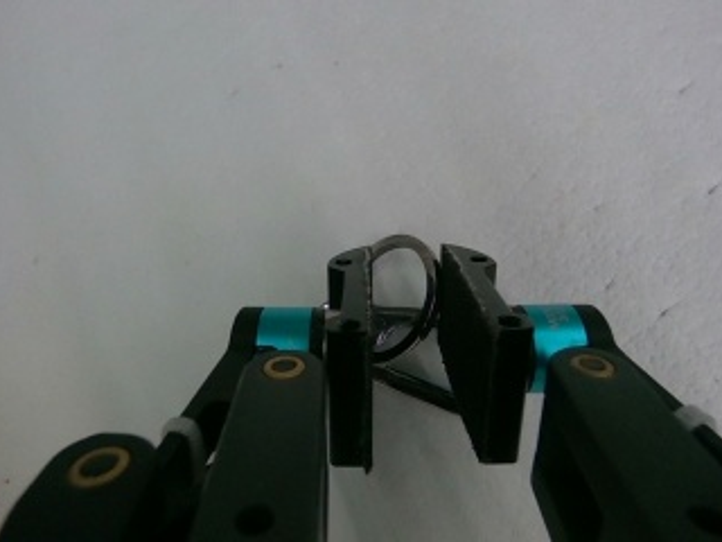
From where the camera is, is point <499, 439> the more distant one compared to point <143, 315>? Return a boolean.
Answer: False
depth of point <375, 107>
[cm] Leave out the unit.
Answer: 13.4
For this image, is the camera closer to point <346, 276> or not, when compared with point <350, 82>? Return a boolean.
Answer: True
distance point <150, 161> and point <375, 107>
[cm] Leave out the unit.
Answer: 6.5
What's the camera depth reading for point <150, 161> in cm? Leave out the unit.
Answer: 13.7
